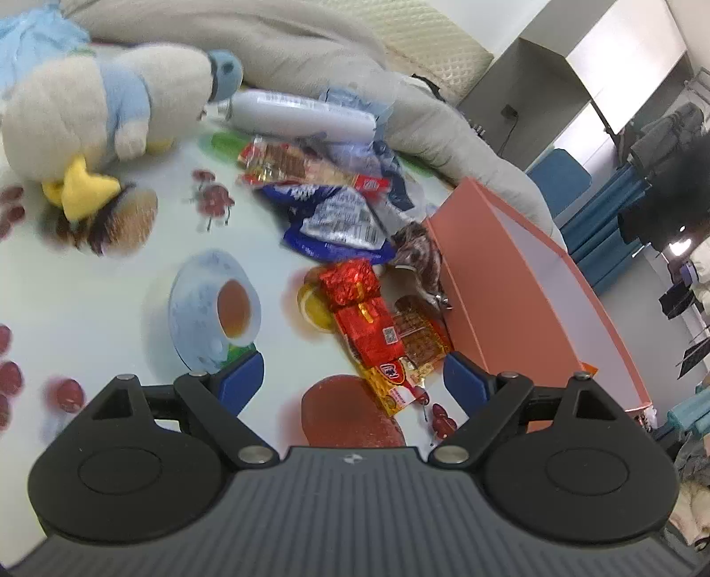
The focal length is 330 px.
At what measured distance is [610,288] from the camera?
6.192ft

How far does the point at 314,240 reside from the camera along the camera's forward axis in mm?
316

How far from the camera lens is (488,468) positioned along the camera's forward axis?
0.177 feet

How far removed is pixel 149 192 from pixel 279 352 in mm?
185

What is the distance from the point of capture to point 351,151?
1.488 ft

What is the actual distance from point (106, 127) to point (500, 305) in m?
0.38

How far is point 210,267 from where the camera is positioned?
242mm

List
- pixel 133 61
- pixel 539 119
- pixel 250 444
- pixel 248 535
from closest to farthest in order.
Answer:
1. pixel 248 535
2. pixel 250 444
3. pixel 133 61
4. pixel 539 119

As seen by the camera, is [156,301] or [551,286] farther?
[551,286]

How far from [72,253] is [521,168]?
2155 millimetres

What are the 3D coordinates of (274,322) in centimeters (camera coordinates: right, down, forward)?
(-6.0, 3.3, 24.4)

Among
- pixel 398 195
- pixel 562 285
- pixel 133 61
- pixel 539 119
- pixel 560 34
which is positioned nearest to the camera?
pixel 133 61

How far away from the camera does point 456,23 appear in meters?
1.48

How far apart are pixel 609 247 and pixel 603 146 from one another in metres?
0.71

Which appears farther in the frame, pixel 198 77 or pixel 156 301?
pixel 198 77

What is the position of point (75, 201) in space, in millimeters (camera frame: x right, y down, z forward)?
(-191, -53, 161)

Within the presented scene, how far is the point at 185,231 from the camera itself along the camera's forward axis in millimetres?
249

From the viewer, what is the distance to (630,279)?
1.75m

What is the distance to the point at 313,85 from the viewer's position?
0.53 metres

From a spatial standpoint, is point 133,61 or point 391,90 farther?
point 391,90

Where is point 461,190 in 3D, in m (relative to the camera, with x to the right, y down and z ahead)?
(0.142, -0.118, 0.422)

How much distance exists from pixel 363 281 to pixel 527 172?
1.91 m

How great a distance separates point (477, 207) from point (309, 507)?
394 millimetres
